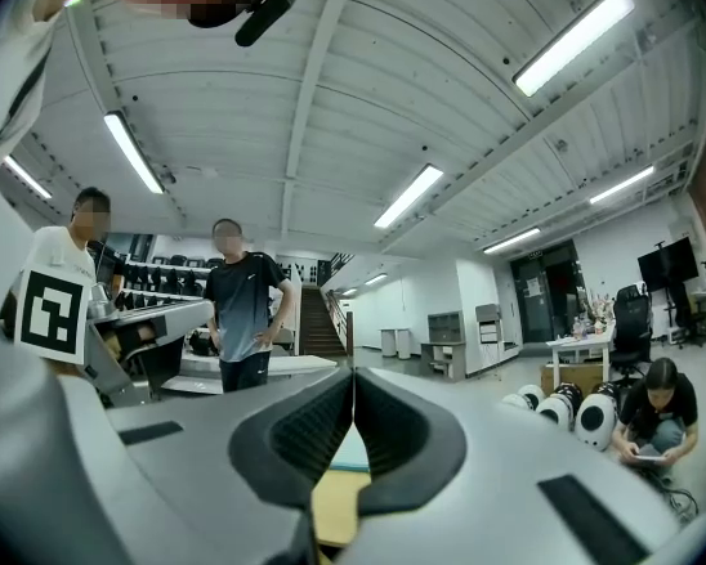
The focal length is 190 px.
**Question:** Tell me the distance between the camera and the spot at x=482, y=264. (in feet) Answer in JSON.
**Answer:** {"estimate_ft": 13.2}

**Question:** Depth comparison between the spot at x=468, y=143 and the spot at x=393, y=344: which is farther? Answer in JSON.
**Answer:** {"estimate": "spot at x=393, y=344"}

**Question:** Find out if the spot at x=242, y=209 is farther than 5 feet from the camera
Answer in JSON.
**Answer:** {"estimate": true}

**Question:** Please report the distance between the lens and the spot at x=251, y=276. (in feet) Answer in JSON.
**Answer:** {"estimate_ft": 3.8}

